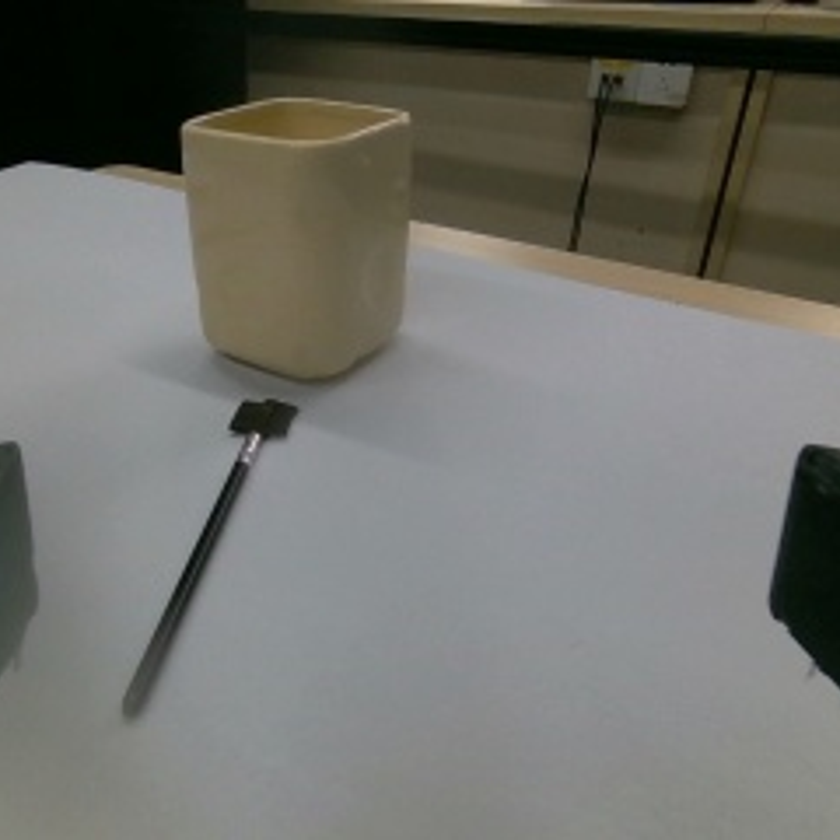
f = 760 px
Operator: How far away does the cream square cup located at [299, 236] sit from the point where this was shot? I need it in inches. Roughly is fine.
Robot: Roughly 12 inches from the viewpoint.
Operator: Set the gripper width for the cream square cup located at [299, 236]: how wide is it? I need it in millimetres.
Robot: About 99 millimetres.
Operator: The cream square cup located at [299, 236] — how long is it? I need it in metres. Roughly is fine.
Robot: Best guess, 0.14 metres.
